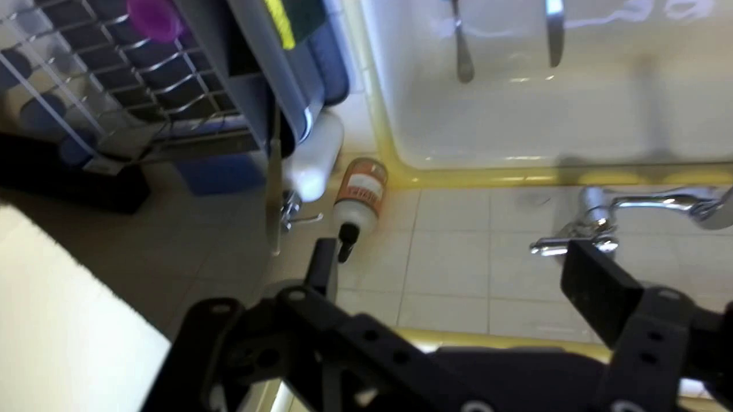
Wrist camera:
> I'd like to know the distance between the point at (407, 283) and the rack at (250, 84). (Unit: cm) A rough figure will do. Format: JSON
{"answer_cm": 31}
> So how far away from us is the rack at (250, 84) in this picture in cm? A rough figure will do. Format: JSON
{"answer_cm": 46}
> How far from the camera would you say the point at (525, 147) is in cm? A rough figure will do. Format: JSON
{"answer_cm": 63}
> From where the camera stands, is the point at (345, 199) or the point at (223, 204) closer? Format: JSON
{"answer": "point at (345, 199)"}
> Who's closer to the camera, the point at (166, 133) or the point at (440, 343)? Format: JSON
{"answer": "point at (440, 343)"}
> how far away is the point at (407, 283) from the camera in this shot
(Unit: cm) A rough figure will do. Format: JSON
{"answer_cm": 56}
